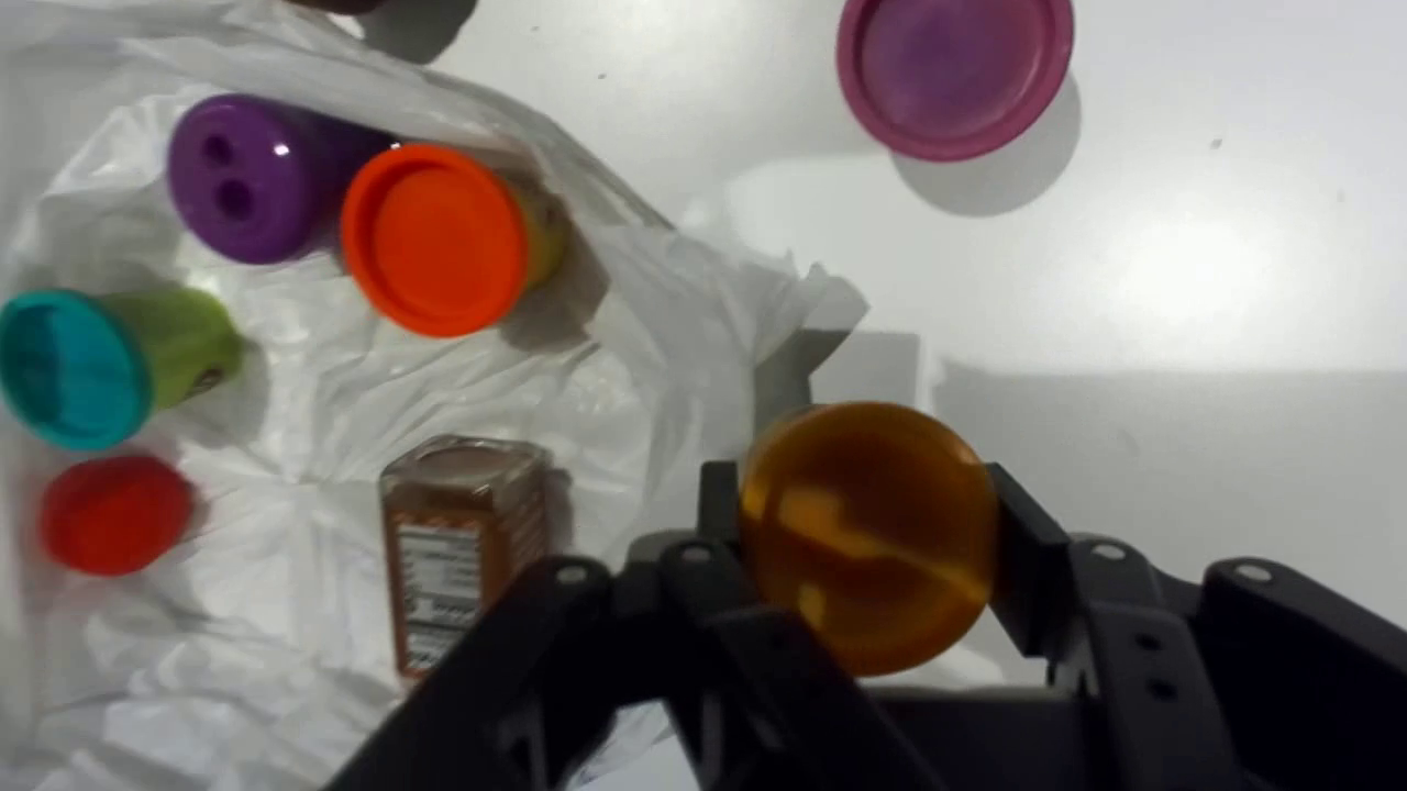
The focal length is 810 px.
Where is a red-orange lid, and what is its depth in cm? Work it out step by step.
Pixel: (441, 242)
Edge pixels: (359, 170), (511, 307)
Apparent size = sqrt((511 - 359)**2 + (307 - 170)**2) = 205 px
Real size ~ 5.3 cm
Depth = focal length * real size / apparent size = 810 * 5.3 / 205 = 20.9 cm
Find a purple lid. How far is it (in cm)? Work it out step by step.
Pixel: (247, 181)
Edge pixels: (244, 263), (292, 105)
Apparent size = sqrt((292 - 244)**2 + (263 - 105)**2) = 165 px
Real size ~ 4.5 cm
Depth = focal length * real size / apparent size = 810 * 4.5 / 165 = 22.1 cm
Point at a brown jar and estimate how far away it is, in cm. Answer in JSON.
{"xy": [462, 549], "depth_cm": 25.2}
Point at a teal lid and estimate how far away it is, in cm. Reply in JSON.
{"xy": [77, 368], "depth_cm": 25.1}
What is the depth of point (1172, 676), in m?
0.090
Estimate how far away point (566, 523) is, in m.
0.290
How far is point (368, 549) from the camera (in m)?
0.303
